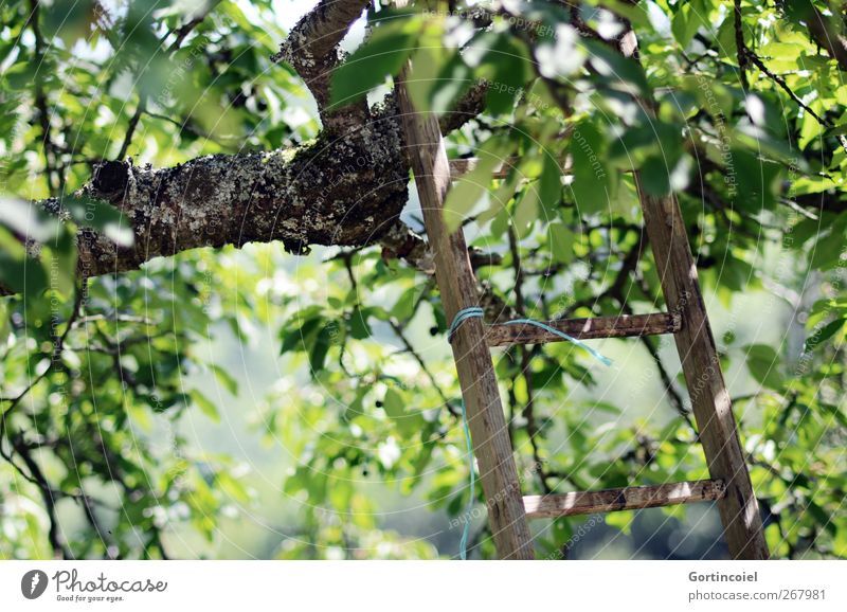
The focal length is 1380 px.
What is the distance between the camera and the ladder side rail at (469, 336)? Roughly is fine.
2.2 metres
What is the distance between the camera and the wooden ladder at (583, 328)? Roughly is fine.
2.4 metres
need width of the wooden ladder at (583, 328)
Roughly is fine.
0.5 metres
